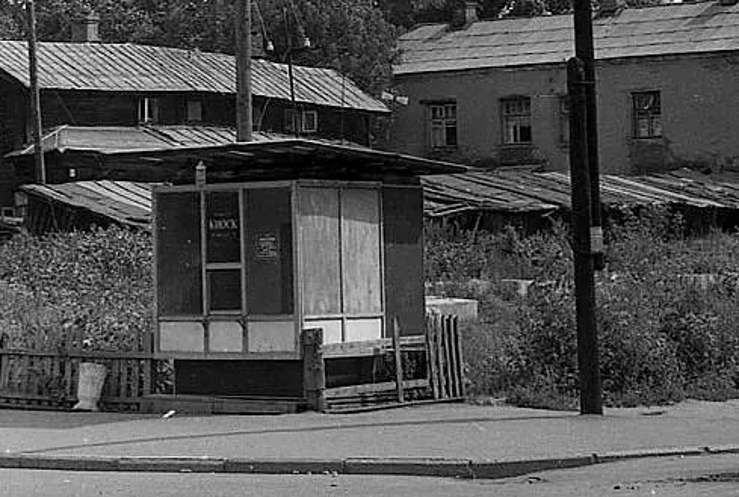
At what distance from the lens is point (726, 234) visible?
1871 inches

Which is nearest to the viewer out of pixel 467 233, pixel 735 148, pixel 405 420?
pixel 405 420

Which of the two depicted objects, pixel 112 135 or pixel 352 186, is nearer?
pixel 352 186

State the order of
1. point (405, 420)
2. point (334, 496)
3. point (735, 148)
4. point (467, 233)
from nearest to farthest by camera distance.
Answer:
point (334, 496)
point (405, 420)
point (467, 233)
point (735, 148)

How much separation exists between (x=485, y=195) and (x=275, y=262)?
30.0 meters

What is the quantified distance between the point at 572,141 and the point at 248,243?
3.76 metres

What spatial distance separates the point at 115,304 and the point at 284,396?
19.0 feet

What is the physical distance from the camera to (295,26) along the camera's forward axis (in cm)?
6378

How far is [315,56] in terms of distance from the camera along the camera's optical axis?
2644 inches

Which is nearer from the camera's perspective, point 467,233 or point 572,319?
point 572,319

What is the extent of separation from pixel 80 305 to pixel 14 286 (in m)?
4.31

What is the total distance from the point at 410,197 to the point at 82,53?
41359mm

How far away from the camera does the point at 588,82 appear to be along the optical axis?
807 inches

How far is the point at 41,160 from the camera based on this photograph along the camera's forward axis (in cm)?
5425

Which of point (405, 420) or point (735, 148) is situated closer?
point (405, 420)

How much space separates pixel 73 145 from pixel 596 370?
4008 centimetres

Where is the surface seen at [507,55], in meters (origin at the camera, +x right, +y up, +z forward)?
(4.57, 6.43, 63.58)

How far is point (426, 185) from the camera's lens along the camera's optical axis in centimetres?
4854

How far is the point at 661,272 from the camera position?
2869 cm

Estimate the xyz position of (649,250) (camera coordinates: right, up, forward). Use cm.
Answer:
(528, -3, 3614)

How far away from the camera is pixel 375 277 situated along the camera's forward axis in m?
21.9

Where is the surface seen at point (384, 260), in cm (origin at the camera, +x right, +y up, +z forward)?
(17, -14, 2201)

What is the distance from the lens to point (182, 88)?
61.9 meters
